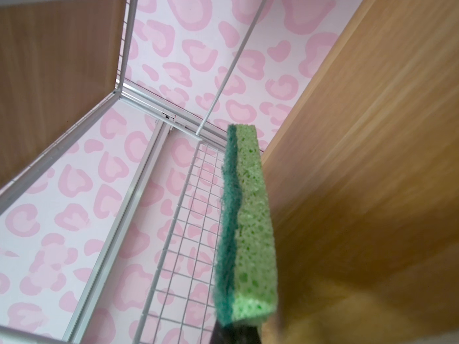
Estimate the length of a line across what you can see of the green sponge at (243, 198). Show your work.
Real size ≈ 9.9 cm
Edges: (243, 125), (245, 324)
Apparent size = √((245 - 243)² + (324 - 125)²) = 199 px
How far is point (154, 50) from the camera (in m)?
0.417
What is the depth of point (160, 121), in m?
0.522
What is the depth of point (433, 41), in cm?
9.1
